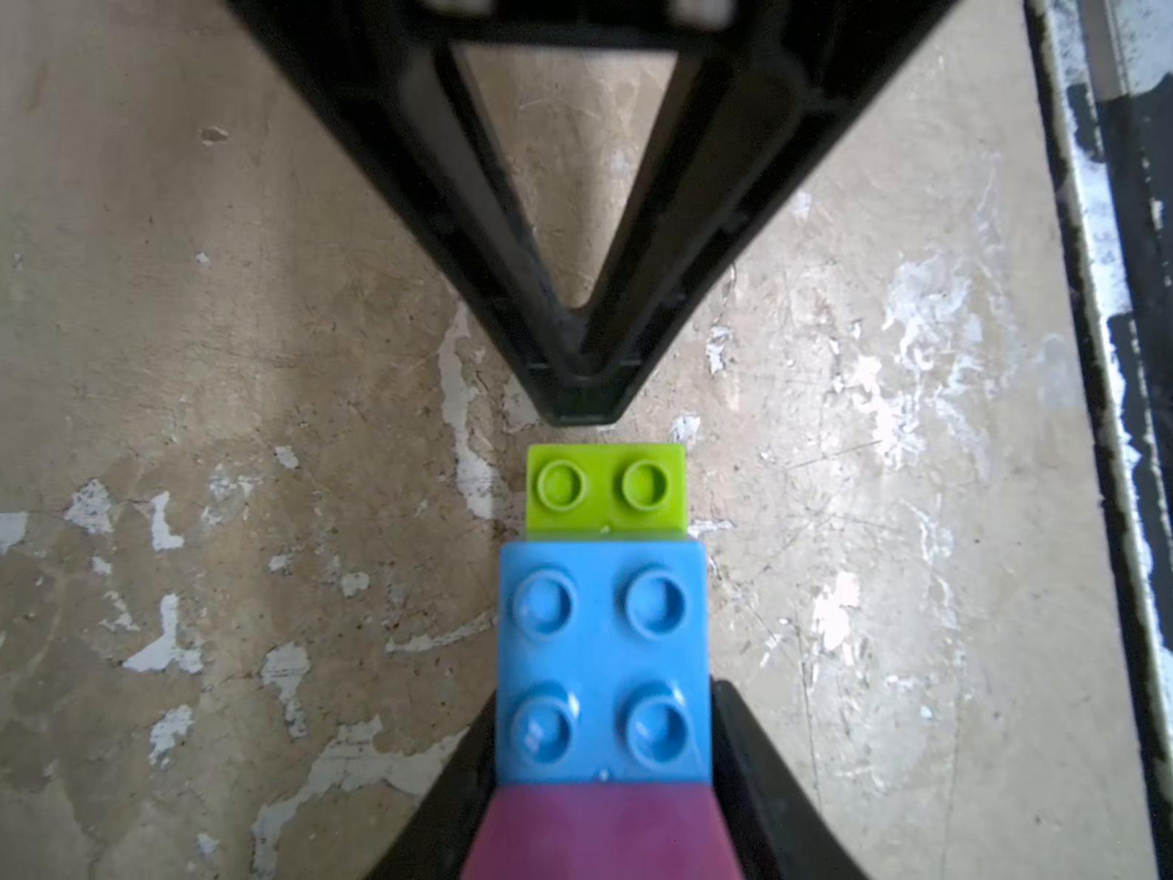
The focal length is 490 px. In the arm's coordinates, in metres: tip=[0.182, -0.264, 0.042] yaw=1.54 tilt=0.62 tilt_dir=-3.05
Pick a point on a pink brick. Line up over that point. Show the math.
Pink brick: at (599, 831)
Where the gripper would land: (619, 711)
Gap right in the image ≈ 0.000 m
Gap up in the image ≈ -0.002 m
Image right, in the arm's axes = (cos(yaw), sin(yaw)) = (cos(1.54), sin(1.54)) = (0.031, 1.000)
Image up, in the arm's axes = (-sin(yaw), cos(yaw)) = (-1.000, 0.031)
Move = gap right · image right + gap up · image up = 0.000 · (0.031, 1.000) + (-0.002) · (-1.000, 0.031) = (0.002, 0.000) m
Goal = tip + move = (0.182, -0.264) + (0.002, 0.000) = (0.184, -0.264) m
Distance to move = √(0.002² + 0.000²) = 0.002 m
Lined up before the move (within 0.02 m)? 0.002 < 0.02, so yes
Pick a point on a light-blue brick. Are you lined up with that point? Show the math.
Light-blue brick: at (602, 662)
Where the gripper would land: (619, 711)
Gap right in the image ≈ 0.000 m
Gap up in the image ≈ 0.015 m
Image right, in the arm's axes = (cos(yaw), sin(yaw)) = (cos(1.54), sin(1.54)) = (0.031, 1.000)
Image up, in the arm's axes = (-sin(yaw), cos(yaw)) = (-1.000, 0.031)
Move = gap right · image right + gap up · image up = 0.000 · (0.031, 1.000) + 0.015 · (-1.000, 0.031) = (-0.015, 0.000) m
Goal = tip + move = (0.182, -0.264) + (-0.015, 0.000) = (0.167, -0.264) m
Distance to move = √((-0.015)² + 0.000²) = 0.015 m
Lined up (within 0.02 m)? 0.015 < 0.02, so yes
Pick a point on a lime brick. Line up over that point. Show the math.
Lime brick: at (606, 488)
Where the gripper would land: (619, 711)
Gap right in the image ≈ -0.002 m
Gap up in the image ≈ 0.040 m
Image right, in the arm's axes = (cos(yaw), sin(yaw)) = (cos(1.54), sin(1.54)) = (0.031, 1.000)
Image up, in the arm's axes = (-sin(yaw), cos(yaw)) = (-1.000, 0.031)
Move = gap right · image right + gap up · image up = -0.002 · (0.031, 1.000) + 0.040 · (-1.000, 0.031) = (-0.040, -0.001) m
Goal = tip + move = (0.182, -0.264) + (-0.040, -0.001) = (0.142, -0.265) m
Distance to move = √((-0.040)² + (-0.001)²) = 0.040 m
Lined up before the move (within 0.02 m)? 0.040 ≥ 0.02, so no
